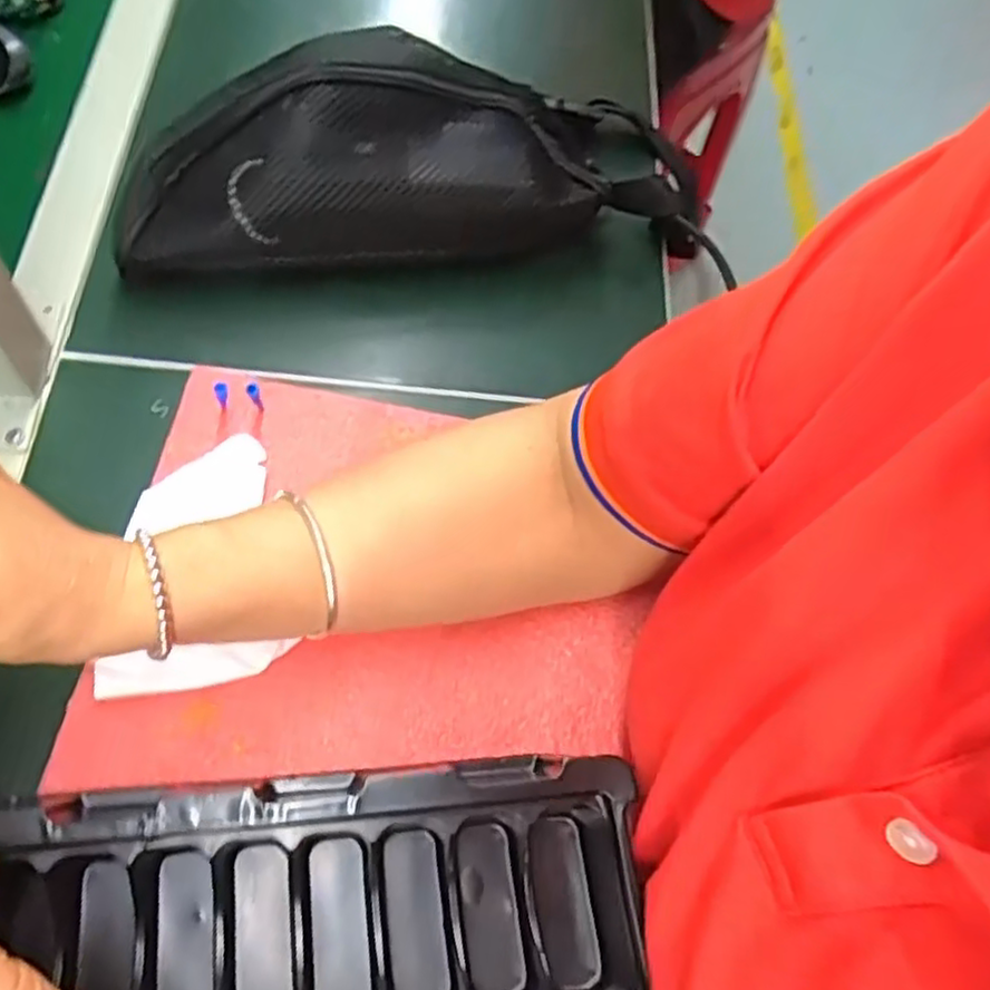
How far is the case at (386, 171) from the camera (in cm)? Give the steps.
Opposite edges: (122, 195), (700, 199)
Real size ~ 33.2 cm
Size in pixels = sqrt((700 - 122)**2 + (199 - 195)**2) = 578 px
Focal length ~ 760 px
Distance = focal length * real size / size in pixels = 760 * 33.2 / 578 = 43.7 cm
